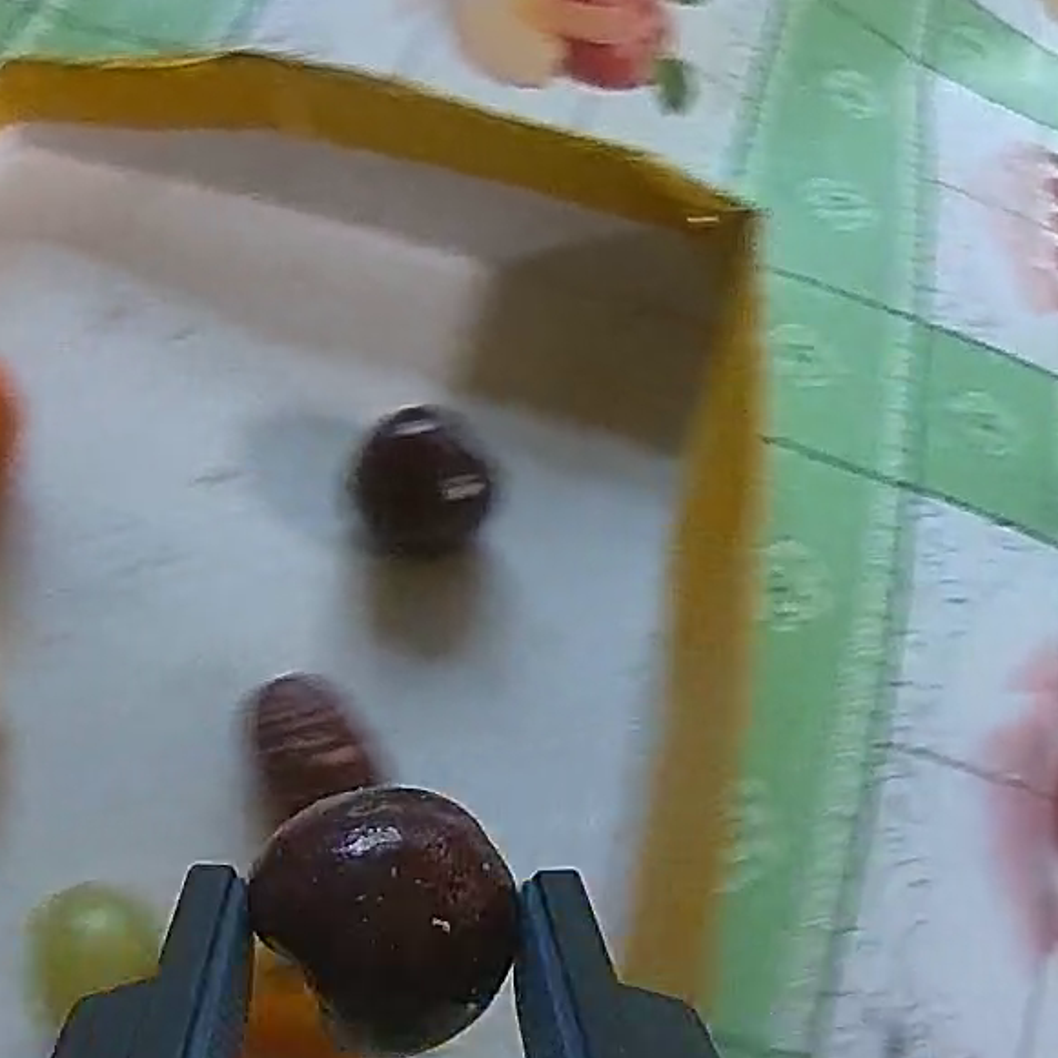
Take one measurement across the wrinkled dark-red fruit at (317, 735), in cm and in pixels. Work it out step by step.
Physical span ≈ 2.0 cm
Edges: (248, 767), (356, 718)
Span in pixels = sqrt((356 - 248)^2 + (767 - 718)^2) = 119 px
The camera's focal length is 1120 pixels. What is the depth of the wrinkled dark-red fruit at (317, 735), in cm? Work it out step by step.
Depth = focal length * physical span / span in pixels = 1120 * 2.0 / 119 = 18.8 cm
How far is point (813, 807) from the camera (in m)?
0.210
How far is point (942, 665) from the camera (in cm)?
22.5
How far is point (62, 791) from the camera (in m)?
0.201
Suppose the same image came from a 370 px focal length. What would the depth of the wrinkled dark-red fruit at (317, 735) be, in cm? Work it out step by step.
Depth = focal length * physical span / span in pixels = 370 * 2.0 / 119 = 6.2 cm
